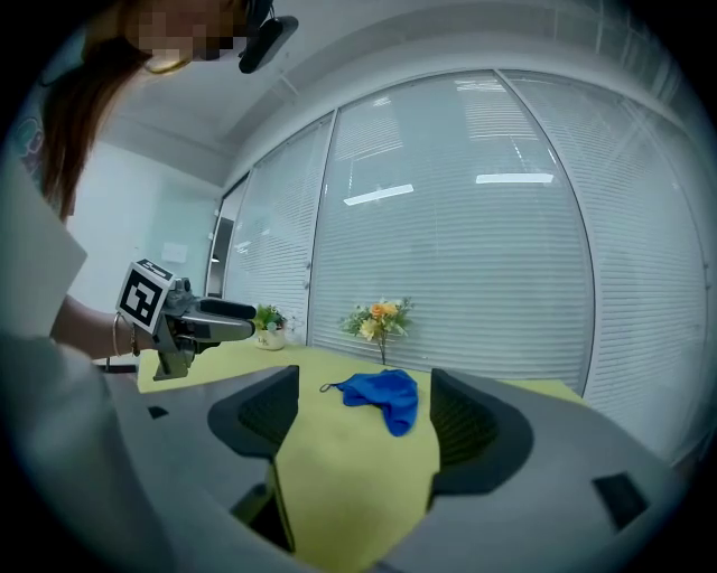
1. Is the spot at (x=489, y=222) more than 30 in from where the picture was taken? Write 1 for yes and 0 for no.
0
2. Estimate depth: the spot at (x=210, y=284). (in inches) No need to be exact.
68 in.
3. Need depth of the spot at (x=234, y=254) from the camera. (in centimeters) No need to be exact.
123 cm.
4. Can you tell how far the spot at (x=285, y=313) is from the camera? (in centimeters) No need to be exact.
81 cm.
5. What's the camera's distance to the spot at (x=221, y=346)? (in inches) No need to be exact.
21 in.
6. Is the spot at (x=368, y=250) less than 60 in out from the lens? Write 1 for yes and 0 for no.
1
